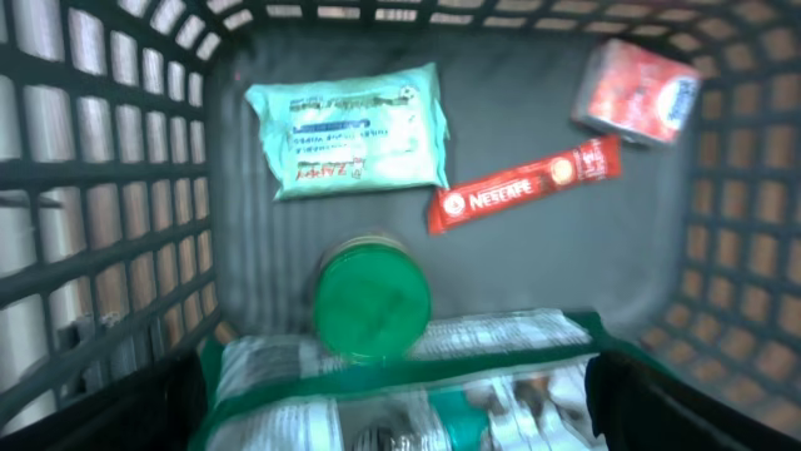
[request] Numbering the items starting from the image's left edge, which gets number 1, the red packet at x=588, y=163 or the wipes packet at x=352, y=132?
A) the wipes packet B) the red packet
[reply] A
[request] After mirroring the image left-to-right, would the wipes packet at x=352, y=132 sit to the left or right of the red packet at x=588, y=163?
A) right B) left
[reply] A
